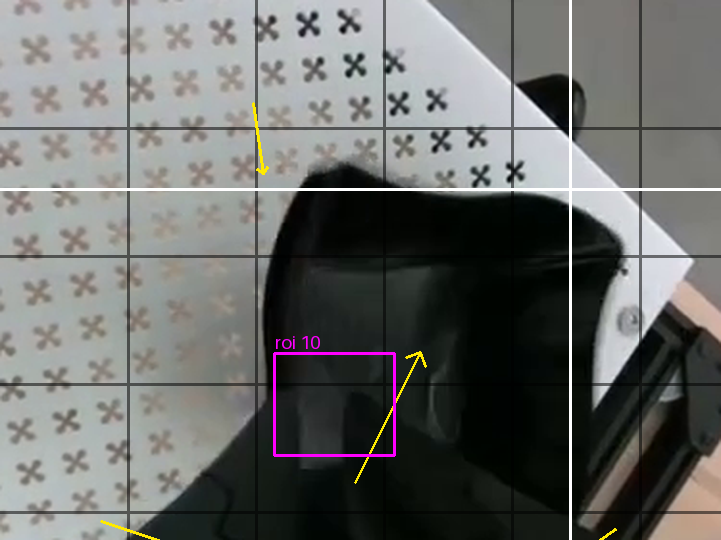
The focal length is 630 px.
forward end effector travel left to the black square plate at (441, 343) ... 67 millimetres.
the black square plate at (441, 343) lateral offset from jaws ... Right 36 millimetres.
